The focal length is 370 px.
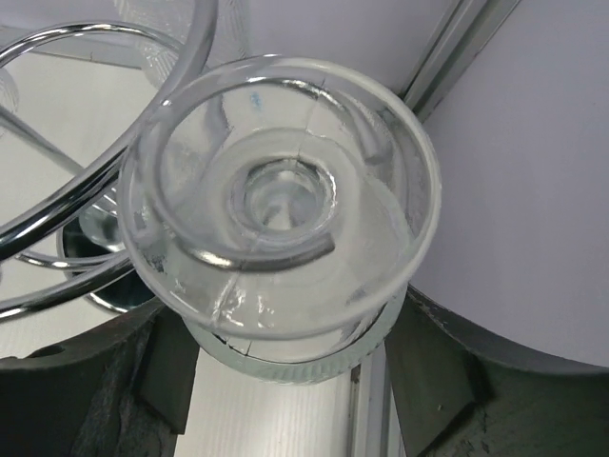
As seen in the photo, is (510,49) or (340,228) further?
(510,49)

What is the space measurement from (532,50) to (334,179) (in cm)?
21.6

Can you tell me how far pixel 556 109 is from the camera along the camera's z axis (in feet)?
0.668

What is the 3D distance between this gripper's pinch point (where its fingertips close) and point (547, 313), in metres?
0.137

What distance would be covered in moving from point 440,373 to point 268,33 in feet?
1.146

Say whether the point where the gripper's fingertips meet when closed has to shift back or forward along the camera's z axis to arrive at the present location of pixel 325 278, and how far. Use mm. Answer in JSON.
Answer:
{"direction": "back", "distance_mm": 62}

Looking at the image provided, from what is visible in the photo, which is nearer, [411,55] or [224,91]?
[224,91]

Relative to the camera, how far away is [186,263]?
8.6 cm

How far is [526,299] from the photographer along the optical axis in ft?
0.678

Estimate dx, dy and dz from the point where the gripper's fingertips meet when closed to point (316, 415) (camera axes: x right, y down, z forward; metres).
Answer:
(0.013, 0.127, 0.148)

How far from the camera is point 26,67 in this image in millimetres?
344

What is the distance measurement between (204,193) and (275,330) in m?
0.039

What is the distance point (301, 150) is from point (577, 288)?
0.157m

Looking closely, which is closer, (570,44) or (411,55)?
(570,44)

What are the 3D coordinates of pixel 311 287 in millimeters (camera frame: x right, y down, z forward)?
(2, 13, 87)

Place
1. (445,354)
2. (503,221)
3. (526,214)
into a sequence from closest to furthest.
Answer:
(445,354) < (526,214) < (503,221)

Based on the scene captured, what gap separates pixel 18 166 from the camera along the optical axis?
32.2 cm

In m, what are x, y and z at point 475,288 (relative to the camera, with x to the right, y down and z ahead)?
(0.120, 0.040, 0.260)

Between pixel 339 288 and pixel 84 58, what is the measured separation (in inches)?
15.42

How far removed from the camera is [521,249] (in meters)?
0.217

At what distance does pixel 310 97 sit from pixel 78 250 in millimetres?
283

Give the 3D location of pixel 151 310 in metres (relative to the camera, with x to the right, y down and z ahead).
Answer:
(-0.040, 0.021, 0.098)

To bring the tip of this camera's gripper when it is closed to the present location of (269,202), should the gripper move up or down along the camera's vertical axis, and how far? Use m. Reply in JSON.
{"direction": "up", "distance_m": 0.028}

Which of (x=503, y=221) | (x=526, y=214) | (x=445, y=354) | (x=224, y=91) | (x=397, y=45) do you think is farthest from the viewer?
(x=397, y=45)

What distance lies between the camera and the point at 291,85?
97mm

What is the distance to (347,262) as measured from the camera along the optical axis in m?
0.089

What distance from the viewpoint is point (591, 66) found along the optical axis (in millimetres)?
183
